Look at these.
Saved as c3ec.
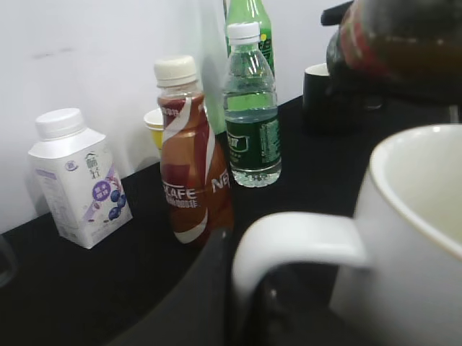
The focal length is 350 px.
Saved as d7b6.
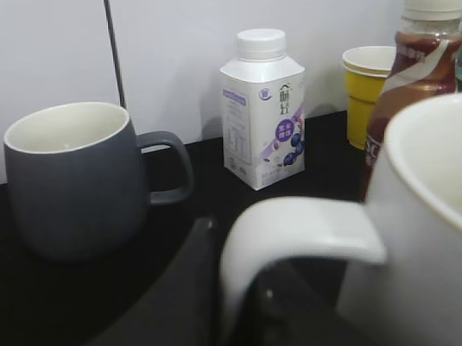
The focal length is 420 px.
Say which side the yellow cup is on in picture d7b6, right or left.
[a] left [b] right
[b] right
